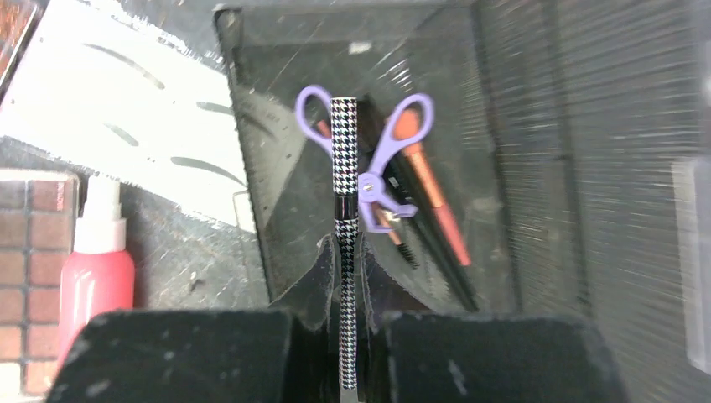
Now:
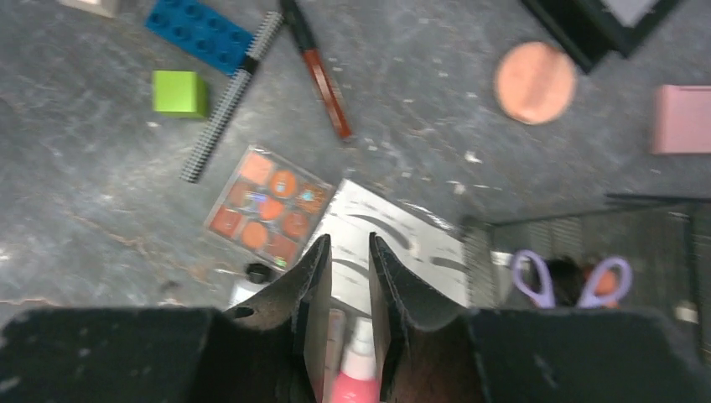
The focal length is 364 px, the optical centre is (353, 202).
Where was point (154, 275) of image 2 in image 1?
out of view
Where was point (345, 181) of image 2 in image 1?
out of view
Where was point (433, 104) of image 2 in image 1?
out of view
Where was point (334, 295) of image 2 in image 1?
[60, 151]
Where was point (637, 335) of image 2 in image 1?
on the gripper
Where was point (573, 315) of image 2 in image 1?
on the gripper
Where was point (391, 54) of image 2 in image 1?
out of view
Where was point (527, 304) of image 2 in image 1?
[327, 160]
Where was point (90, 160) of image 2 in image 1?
out of view
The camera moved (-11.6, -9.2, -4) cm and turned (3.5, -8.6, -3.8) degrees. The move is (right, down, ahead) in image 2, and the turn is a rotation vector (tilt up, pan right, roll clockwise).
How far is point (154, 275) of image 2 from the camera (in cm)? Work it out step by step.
In image 1: out of view, so can't triangulate
Depth by eye ≈ 25.1 cm
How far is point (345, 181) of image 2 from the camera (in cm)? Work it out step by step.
In image 1: out of view, so can't triangulate
Depth by eye ≈ 26.1 cm
